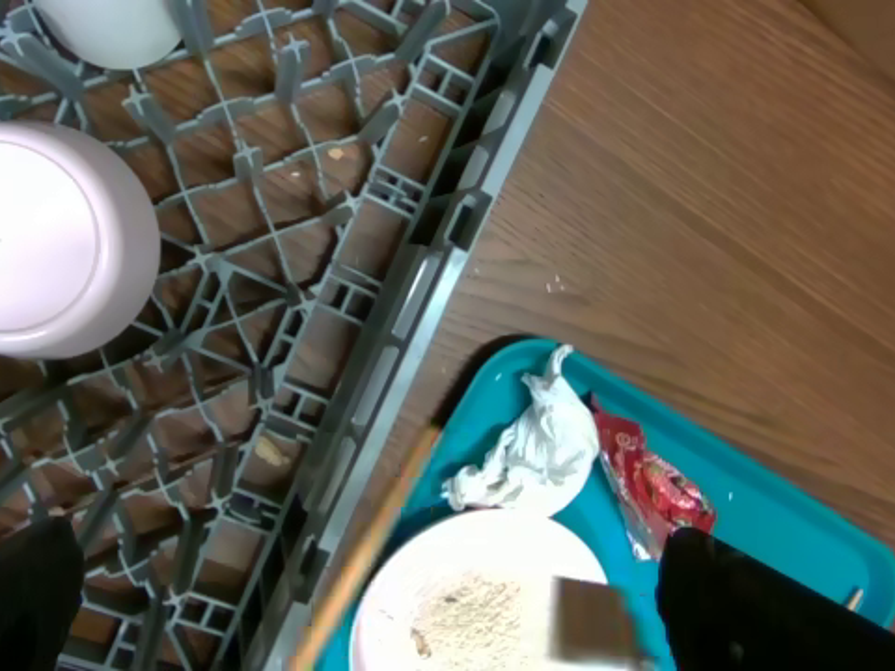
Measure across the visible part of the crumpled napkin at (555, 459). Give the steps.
Real span ≈ 5.9 cm
Endpoints: (509, 425), (585, 482)
Span in pixels = sqrt((585 - 509)^2 + (482 - 425)^2) = 95 px
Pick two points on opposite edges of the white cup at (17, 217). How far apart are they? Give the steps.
Real span ≈ 10.1 cm
Endpoints: (17, 123), (17, 356)
Span in pixels = 356 - 123 = 233 px
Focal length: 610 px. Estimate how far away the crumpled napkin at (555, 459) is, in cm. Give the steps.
Distance from the camera = focal length * real span / span in pixels = 610 * 5.9 / 95 = 37.9 cm
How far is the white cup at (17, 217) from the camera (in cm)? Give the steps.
Distance from the camera = focal length * real span / span in pixels = 610 * 10.1 / 233 = 26.4 cm
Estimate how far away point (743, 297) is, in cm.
43.8
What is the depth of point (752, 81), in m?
0.419
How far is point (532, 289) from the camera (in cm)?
40.7
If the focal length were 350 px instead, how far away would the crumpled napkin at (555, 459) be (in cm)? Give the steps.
Distance from the camera = focal length * real span / span in pixels = 350 * 5.9 / 95 = 21.7 cm
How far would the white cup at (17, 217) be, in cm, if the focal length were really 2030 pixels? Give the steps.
Distance from the camera = focal length * real span / span in pixels = 2030 * 10.1 / 233 = 88.0 cm
